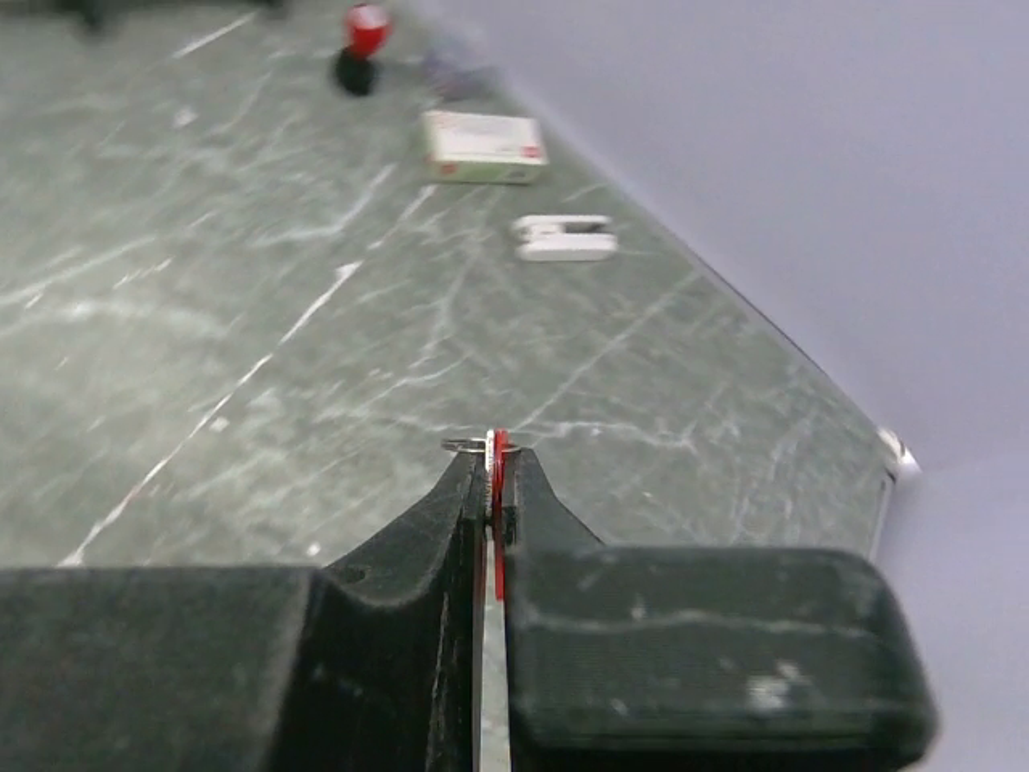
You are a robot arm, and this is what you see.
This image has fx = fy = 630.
> if the fingers only open to 2 centimeters, is the small white clip narrow enough for them?
A: Yes
B: No
B
> Looking at this image, is the white box @ [473, 148] narrow enough for a gripper whose fingers open to 8.8 centimeters?
A: Yes
B: No
A
> camera frame: the location of the white box @ [473, 148] relative to the small white clip @ [552, 237], as left/right, up/down, forward/back distances?
A: 7.4 centimeters to the right, then 7.8 centimeters up, then 1.8 centimeters back
B: 7.4 centimeters to the right, then 7.8 centimeters down, then 1.8 centimeters back
C: 7.4 centimeters to the left, then 7.8 centimeters up, then 1.8 centimeters back
D: 7.4 centimeters to the left, then 7.8 centimeters down, then 1.8 centimeters back
C
